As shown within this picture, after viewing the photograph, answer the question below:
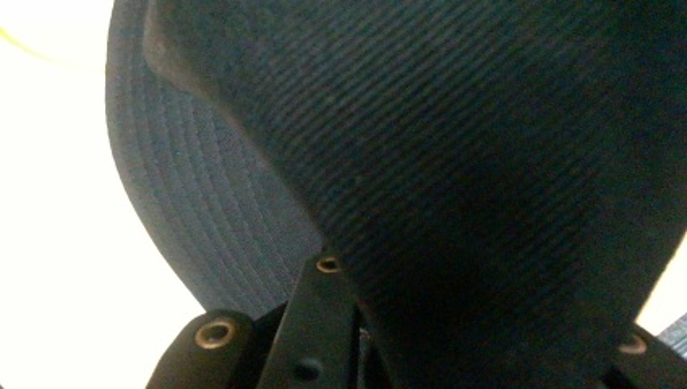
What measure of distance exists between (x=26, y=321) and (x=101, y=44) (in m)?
0.190

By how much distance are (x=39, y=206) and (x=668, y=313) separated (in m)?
0.434

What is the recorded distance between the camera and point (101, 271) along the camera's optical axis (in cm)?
23.2

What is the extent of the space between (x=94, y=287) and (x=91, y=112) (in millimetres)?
115

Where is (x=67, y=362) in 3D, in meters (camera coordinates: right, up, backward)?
(-0.186, -0.113, -0.236)

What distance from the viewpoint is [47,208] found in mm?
229

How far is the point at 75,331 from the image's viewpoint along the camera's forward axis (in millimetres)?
235

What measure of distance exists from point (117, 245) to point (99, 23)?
0.143 m

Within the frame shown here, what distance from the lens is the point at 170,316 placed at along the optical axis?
236 mm

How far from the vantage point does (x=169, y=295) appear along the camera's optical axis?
0.234m

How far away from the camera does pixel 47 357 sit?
0.235 meters

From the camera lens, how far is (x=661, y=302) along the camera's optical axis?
0.246 meters

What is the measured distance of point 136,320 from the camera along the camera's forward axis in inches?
9.25

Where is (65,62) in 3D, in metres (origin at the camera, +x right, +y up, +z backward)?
(-0.178, 0.084, -0.224)
